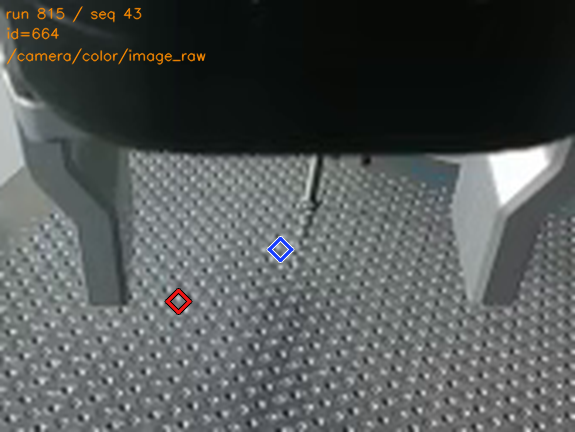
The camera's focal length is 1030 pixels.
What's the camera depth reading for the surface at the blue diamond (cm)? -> 85.1 cm
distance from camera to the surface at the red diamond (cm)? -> 76.6 cm
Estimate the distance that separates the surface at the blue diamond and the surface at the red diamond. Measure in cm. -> 11.9 cm
